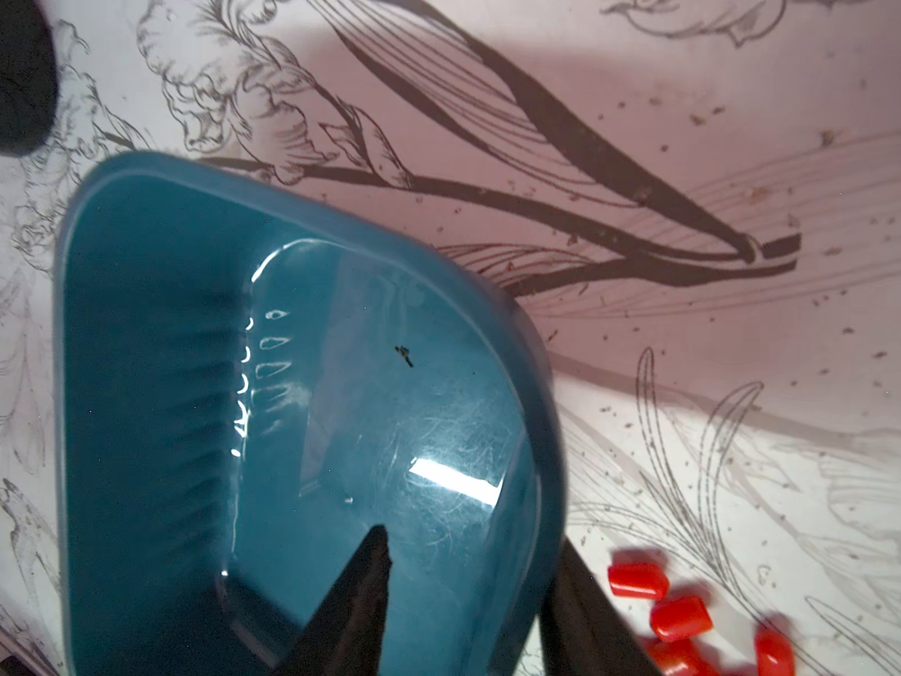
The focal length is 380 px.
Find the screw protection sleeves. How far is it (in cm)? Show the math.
Location: (680, 617)
Endpoints: (651, 625), (708, 612)
Size in pixels = √((708 - 651)² + (625 - 612)²) = 58 px
Physical size ≈ 1.8 cm
Distance from the camera = focal length · physical size / size in pixels = 380 · 1.8 / 58 = 11.8 cm
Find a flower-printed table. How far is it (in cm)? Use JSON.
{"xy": [750, 175], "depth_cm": 10.6}
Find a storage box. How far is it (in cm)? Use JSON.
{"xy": [107, 363], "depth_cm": 14.5}
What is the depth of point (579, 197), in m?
0.122
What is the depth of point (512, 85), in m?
0.124
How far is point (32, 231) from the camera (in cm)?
24.2
